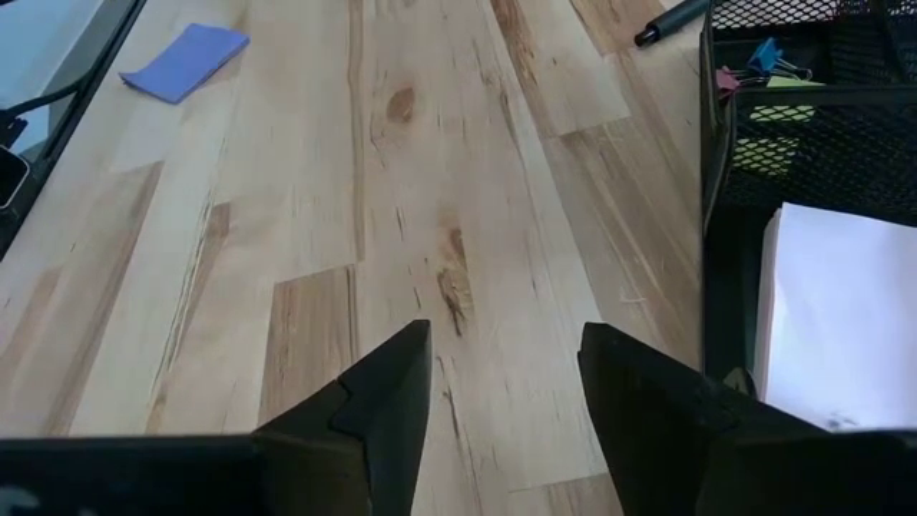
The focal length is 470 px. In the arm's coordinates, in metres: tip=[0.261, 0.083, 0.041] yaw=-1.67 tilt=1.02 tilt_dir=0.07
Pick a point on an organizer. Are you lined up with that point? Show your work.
Organizer: at (810, 145)
Where the gripper would land if lowered vertically: (543, 413)
Gap right in the picture ≈ 0.090 m
Gap up in the picture ≈ 0.059 m
Picture right, in the arm's axes = (cos(yaw), sin(yaw)) = (cos(-1.67), sin(-1.67)) = (-0.099, -0.995)
Picture up, in the arm's axes = (-sin(yaw), cos(yaw)) = (0.995, -0.099)
Move = gap right × picture right + gap up × picture up = 0.090 × (-0.099, -0.995) + 0.059 × (0.995, -0.099) = (0.050, -0.095) m
Goal = tip + move = (0.261, 0.083) + (0.050, -0.095) = (0.311, -0.012) m
Length of the move = √(0.050² + (-0.095)²) = 0.107 m
Lined up (within 0.02 m)? 0.107 ≥ 0.02, so no
